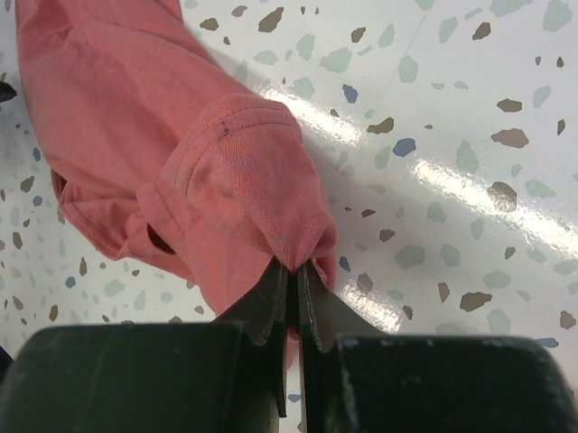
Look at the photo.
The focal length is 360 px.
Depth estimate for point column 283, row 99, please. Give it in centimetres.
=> 28.1 cm
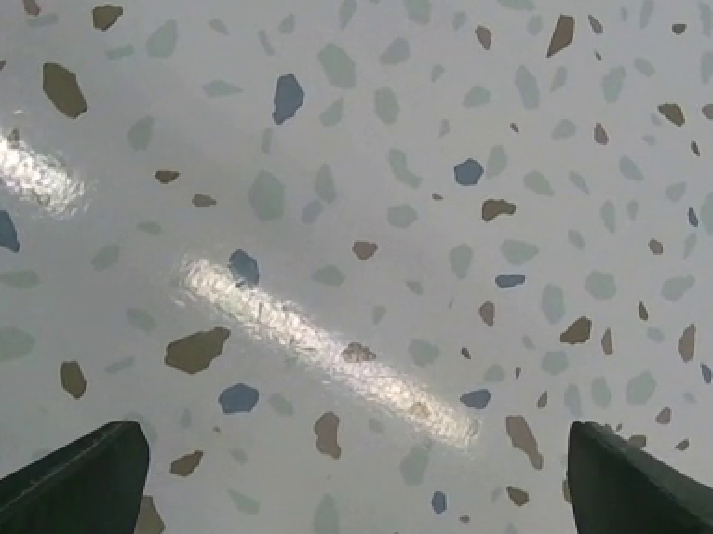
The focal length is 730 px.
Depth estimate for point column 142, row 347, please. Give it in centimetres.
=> 27.6 cm
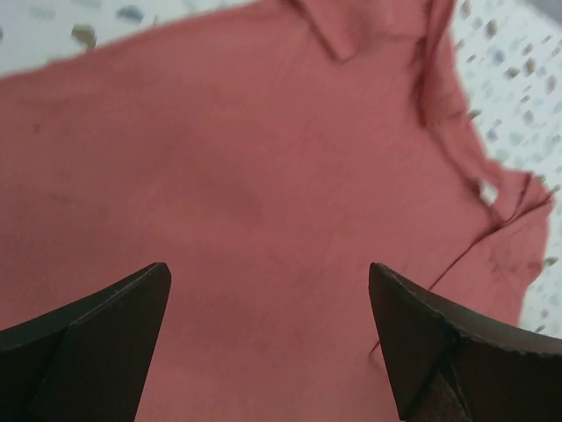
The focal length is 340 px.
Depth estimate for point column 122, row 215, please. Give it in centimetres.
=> 26.4 cm
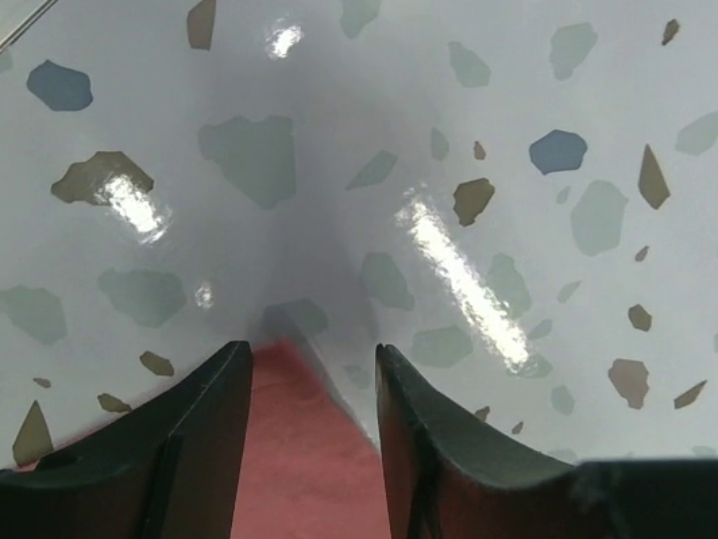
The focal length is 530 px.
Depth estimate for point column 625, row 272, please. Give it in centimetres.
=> 15.9 cm
